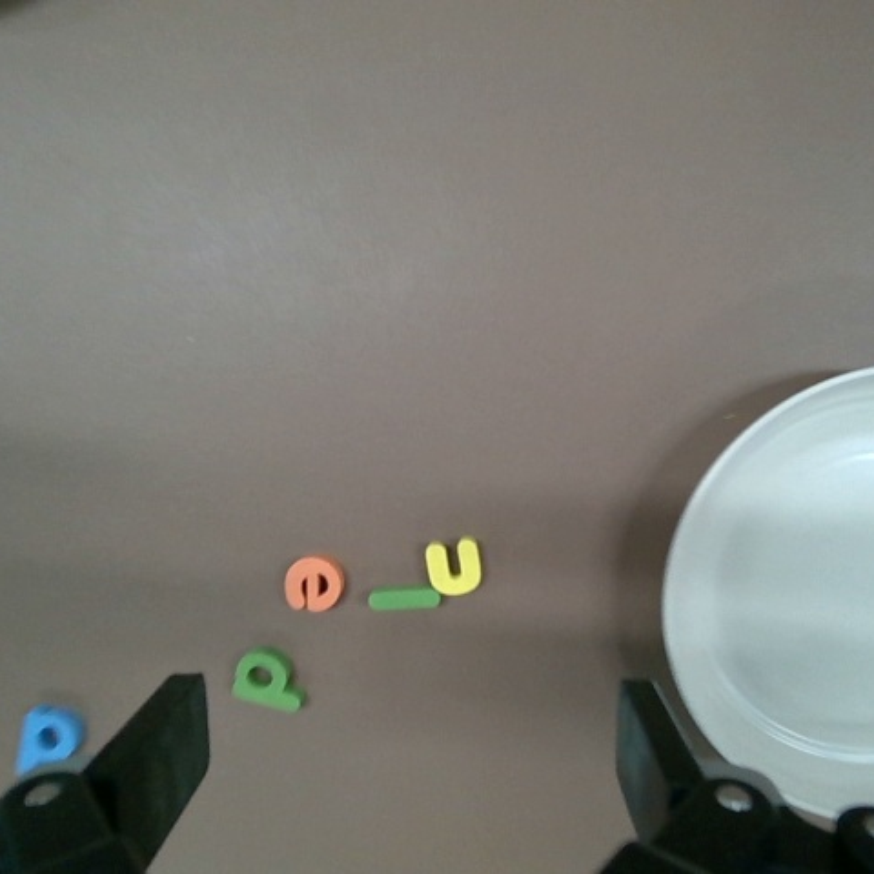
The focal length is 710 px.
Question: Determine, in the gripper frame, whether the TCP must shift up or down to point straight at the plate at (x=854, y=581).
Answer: down

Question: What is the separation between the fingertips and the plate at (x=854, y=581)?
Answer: approx. 23.8cm

